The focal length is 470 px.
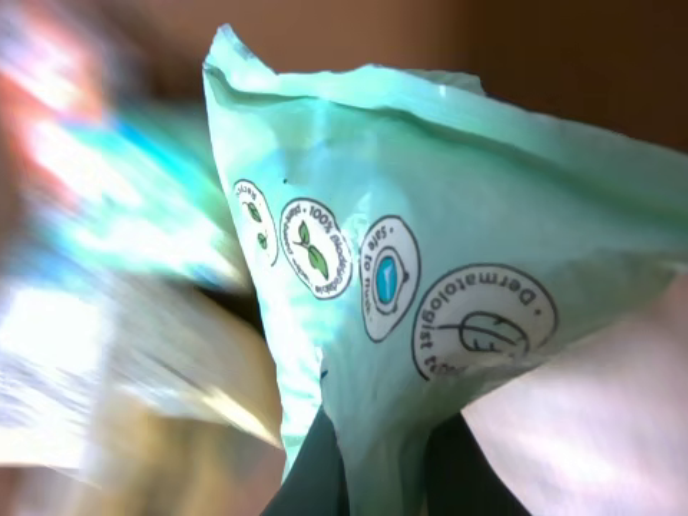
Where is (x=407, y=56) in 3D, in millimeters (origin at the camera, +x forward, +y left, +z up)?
(131, -18, 57)

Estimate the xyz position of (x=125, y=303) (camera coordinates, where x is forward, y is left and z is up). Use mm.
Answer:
(163, 74, -15)

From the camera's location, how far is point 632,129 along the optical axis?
4.04 inches

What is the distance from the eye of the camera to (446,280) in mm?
71

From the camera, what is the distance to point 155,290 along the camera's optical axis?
0.547ft

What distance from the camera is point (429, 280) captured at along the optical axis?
2.84 inches

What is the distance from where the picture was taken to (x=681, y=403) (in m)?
0.110

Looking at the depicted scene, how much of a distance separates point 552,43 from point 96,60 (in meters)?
0.166

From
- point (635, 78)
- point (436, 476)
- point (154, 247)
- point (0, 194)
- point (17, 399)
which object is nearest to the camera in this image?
point (436, 476)

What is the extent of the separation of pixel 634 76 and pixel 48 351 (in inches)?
9.10

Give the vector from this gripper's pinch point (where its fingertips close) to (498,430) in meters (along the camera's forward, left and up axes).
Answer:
(0.048, -0.042, -0.020)

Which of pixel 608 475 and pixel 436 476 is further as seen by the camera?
pixel 608 475

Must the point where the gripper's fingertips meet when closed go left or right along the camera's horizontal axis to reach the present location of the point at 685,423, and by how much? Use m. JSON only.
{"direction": "right", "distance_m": 0.080}

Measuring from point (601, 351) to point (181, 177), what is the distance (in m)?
0.138

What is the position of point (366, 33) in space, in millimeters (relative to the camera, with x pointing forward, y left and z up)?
(136, -7, 66)

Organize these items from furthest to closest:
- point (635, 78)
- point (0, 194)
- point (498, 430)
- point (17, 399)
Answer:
point (0, 194) → point (17, 399) → point (498, 430) → point (635, 78)

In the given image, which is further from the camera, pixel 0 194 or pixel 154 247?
pixel 0 194

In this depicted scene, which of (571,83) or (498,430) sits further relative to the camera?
(498,430)

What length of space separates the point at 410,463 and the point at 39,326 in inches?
7.73

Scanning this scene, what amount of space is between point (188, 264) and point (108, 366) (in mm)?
40

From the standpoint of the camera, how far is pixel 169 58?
189 mm

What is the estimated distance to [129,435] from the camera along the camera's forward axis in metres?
0.158

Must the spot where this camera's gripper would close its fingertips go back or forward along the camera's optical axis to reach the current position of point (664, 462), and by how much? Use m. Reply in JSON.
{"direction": "forward", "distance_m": 0.021}

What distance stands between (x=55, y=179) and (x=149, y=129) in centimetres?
4.5

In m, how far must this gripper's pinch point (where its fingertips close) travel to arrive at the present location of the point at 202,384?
0.082

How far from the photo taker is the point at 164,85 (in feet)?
0.641

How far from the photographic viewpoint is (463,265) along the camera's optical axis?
71 mm
